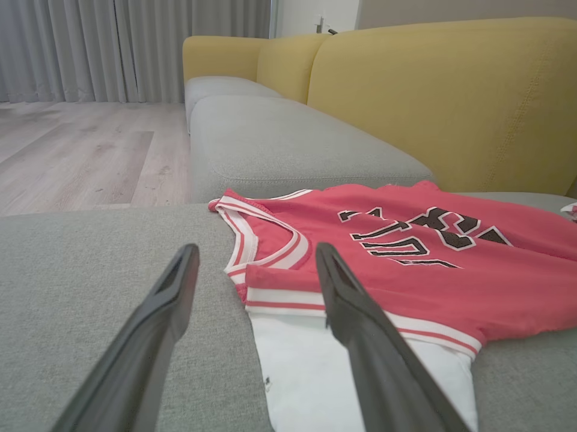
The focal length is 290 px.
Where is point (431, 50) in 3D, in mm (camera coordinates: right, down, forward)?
(382, -445, 837)

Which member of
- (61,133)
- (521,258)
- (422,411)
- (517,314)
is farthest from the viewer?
(61,133)

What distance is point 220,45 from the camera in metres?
2.522

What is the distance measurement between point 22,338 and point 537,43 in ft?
2.978

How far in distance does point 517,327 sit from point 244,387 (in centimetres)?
19.6

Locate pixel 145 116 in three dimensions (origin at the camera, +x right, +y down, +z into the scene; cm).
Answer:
(-126.3, -89.3, 251.5)

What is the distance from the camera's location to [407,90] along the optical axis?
91.3 cm

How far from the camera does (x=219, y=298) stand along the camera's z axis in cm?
22.2

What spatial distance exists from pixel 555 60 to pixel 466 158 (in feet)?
0.767

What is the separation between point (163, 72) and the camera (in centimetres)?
310.9

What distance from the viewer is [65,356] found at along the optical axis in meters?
0.164

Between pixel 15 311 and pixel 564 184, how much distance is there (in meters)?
1.035

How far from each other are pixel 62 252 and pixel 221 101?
1126 mm

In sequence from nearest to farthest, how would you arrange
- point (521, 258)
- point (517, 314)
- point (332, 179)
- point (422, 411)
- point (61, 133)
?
point (422, 411) → point (517, 314) → point (521, 258) → point (332, 179) → point (61, 133)

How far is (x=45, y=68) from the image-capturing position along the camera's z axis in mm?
2699

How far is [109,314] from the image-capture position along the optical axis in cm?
19.7

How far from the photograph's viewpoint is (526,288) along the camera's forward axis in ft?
0.857

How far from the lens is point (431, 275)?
0.872ft

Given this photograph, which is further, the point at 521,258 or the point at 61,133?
the point at 61,133

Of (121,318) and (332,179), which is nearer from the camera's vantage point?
(121,318)

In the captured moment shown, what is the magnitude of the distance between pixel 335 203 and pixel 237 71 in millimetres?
2598

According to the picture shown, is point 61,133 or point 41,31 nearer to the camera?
point 61,133

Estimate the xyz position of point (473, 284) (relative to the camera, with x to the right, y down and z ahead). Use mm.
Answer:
(157, 58, 261)
